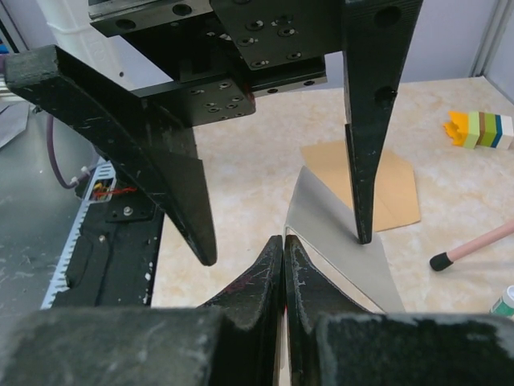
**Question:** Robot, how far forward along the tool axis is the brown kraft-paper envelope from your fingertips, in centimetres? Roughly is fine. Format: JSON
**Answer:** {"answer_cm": 25}

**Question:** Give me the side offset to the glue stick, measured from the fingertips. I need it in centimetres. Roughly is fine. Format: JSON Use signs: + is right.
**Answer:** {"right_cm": 22}

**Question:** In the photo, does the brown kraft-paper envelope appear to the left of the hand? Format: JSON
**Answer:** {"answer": false}

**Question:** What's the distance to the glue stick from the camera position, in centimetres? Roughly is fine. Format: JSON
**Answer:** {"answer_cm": 34}

